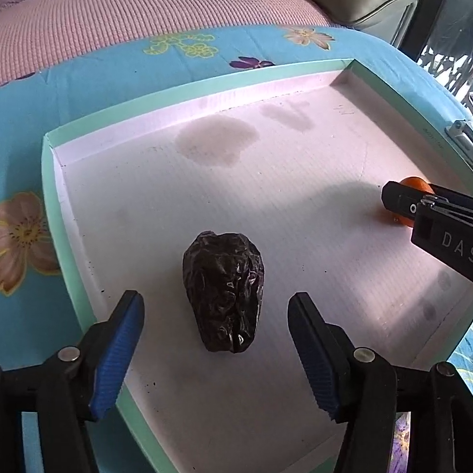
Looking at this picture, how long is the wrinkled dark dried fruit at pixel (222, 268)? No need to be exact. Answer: 2 in
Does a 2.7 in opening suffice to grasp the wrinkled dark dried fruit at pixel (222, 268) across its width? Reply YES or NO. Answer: YES
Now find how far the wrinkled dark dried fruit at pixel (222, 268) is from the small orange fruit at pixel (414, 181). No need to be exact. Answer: 6 in
